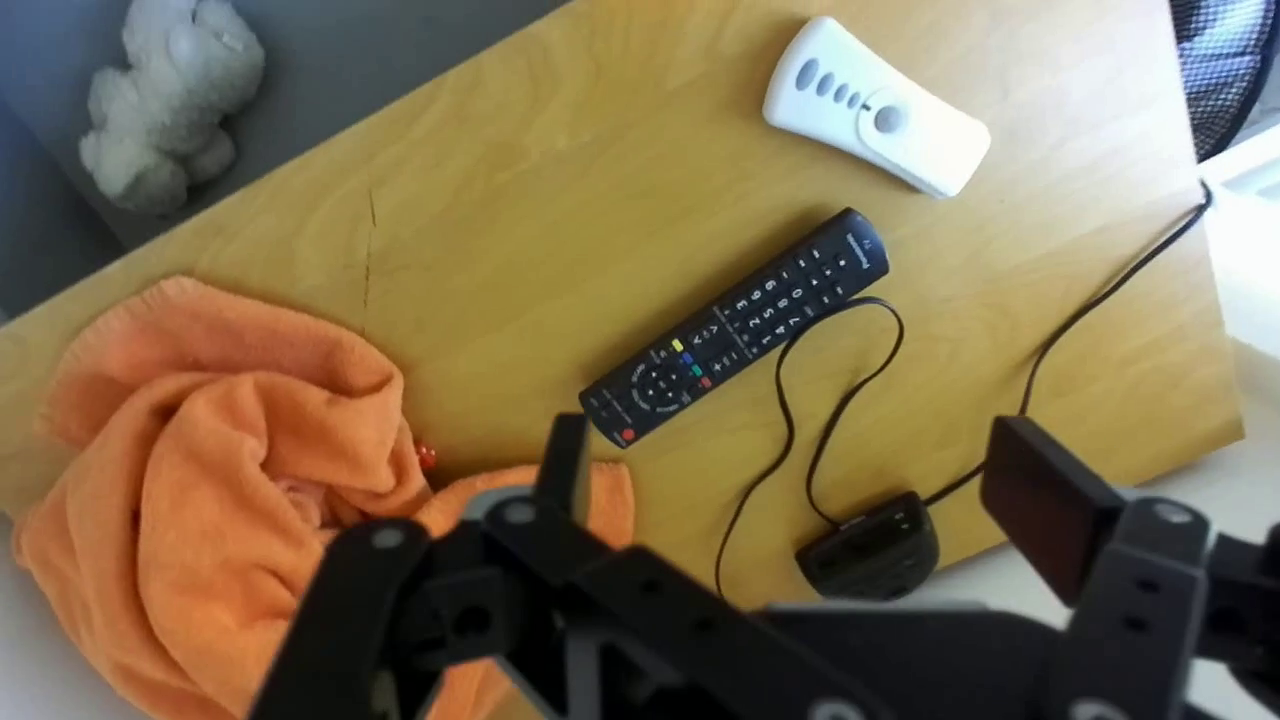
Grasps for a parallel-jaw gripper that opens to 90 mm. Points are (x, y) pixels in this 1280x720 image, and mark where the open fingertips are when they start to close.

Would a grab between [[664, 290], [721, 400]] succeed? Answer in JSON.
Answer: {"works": true}

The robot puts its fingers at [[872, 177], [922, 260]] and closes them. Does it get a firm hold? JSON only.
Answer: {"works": false, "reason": "misses"}

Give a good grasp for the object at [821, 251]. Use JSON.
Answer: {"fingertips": [[679, 284], [751, 376]]}

